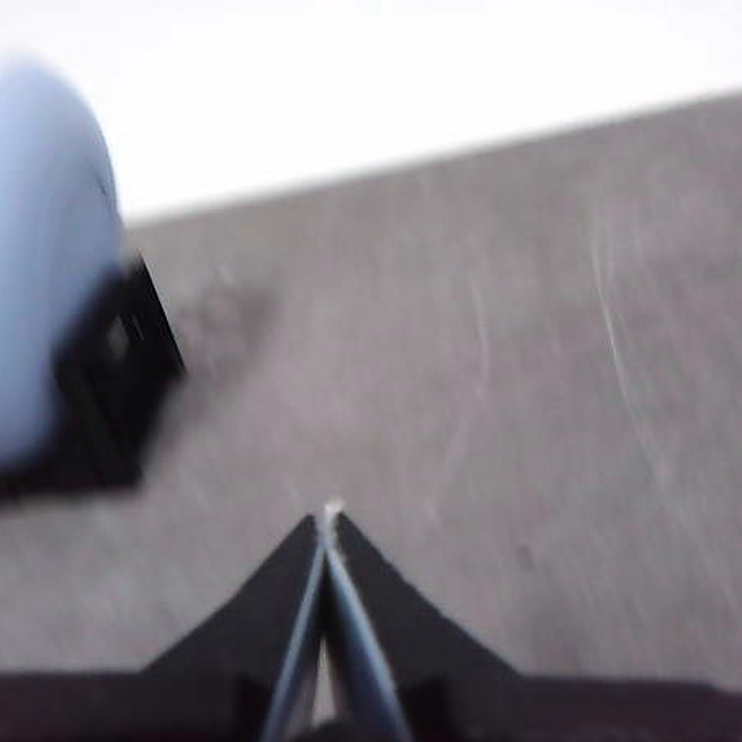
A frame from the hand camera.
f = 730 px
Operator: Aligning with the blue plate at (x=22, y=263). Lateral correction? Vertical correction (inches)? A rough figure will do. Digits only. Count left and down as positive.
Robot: [+5, +0]
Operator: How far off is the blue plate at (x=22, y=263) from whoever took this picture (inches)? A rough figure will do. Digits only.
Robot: 12
